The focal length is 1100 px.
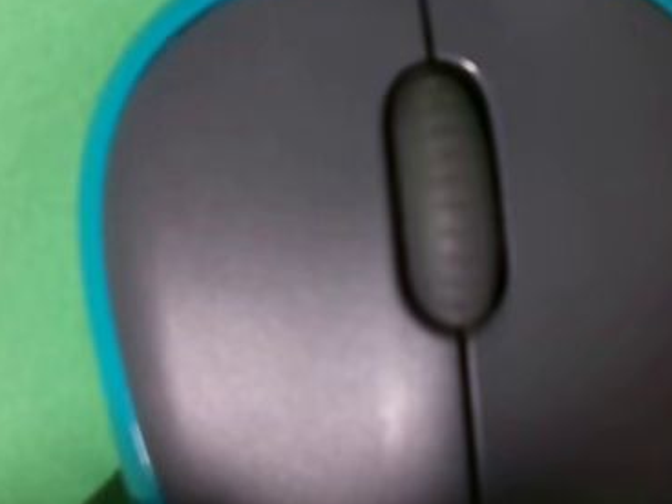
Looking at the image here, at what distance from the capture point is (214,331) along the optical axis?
0.085 metres

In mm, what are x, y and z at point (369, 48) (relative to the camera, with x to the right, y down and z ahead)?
(3, -15, 84)

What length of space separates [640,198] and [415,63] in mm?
20

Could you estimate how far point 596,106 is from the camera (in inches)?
3.30

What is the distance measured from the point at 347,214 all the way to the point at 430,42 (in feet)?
0.048

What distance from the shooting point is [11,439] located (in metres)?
0.124

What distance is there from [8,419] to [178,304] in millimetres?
47

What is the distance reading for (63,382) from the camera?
122mm

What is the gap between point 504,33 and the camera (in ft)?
0.275

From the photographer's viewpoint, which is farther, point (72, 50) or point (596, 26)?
point (72, 50)

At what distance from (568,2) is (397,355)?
30mm

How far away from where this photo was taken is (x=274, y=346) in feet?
0.277

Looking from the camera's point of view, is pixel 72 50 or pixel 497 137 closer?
pixel 497 137

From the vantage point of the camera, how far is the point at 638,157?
0.276 feet

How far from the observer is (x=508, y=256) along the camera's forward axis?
8.3 centimetres

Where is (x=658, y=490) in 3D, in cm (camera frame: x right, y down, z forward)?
(2.5, 1.9, 8.6)

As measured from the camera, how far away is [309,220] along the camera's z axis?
0.083 meters

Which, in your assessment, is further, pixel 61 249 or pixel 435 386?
pixel 61 249

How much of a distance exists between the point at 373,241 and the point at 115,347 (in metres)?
0.022

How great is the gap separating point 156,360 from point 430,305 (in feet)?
0.070

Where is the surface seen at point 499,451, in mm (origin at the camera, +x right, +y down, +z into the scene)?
(12, 15, 84)
